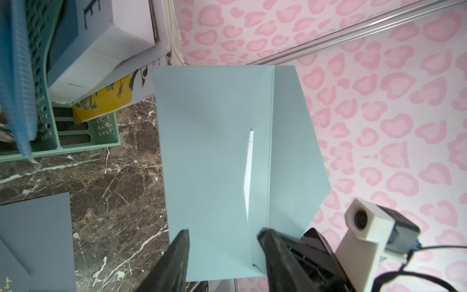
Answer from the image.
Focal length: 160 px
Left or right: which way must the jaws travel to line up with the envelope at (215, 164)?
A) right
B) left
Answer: B)
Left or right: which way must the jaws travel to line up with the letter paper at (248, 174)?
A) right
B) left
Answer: A)
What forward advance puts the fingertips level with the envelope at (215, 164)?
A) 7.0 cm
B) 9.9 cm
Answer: A)
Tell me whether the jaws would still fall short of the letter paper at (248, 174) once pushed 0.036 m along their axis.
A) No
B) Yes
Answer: B)
